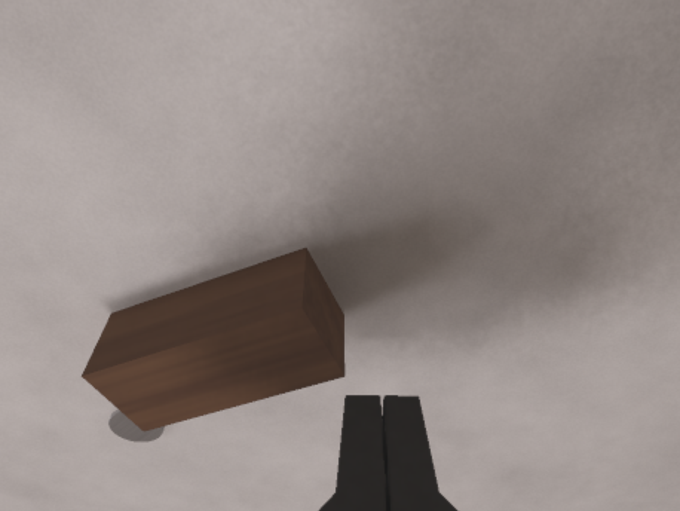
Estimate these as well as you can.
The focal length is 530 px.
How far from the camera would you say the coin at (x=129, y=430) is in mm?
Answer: 200 mm.
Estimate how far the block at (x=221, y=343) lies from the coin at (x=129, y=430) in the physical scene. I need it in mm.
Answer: 90 mm.
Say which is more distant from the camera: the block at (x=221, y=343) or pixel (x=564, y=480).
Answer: Pixel (x=564, y=480).
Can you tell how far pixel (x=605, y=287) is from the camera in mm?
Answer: 161 mm.
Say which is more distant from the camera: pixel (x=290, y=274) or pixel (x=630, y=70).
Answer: Pixel (x=290, y=274).
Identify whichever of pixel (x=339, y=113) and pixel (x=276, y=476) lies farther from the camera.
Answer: Pixel (x=276, y=476).
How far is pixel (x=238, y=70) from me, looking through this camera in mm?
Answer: 121 mm.
